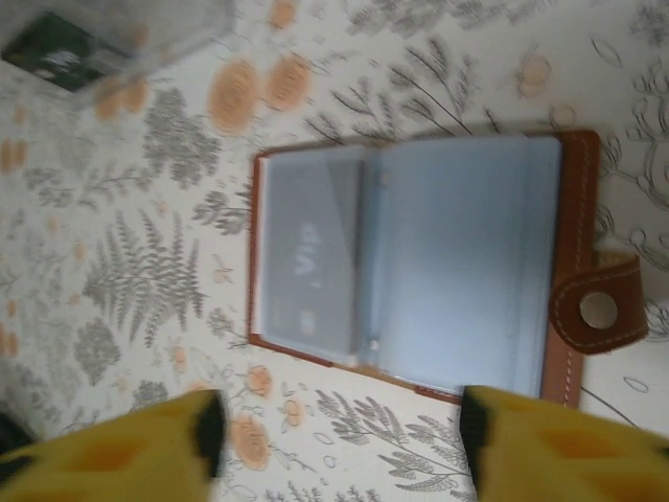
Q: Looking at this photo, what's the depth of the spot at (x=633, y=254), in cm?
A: 13.1
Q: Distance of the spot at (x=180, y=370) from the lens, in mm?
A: 267
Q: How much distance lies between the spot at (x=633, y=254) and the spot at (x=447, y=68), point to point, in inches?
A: 3.8
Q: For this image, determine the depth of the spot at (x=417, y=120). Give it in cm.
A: 17.3
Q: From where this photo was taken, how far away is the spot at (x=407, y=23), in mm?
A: 174
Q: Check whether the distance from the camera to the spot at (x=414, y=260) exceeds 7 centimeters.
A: yes
